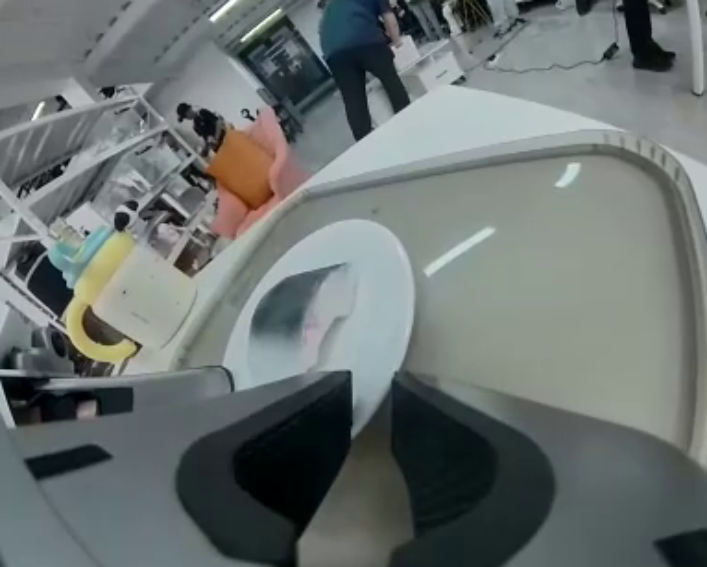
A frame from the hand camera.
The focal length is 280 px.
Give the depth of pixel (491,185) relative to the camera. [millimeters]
156 millimeters
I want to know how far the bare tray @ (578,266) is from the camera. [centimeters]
10.0 centimeters
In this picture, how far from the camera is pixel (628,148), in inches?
4.1 inches
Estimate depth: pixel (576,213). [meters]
0.111 meters
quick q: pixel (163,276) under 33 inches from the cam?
Yes
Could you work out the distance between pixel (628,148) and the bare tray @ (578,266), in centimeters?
8.8 centimeters
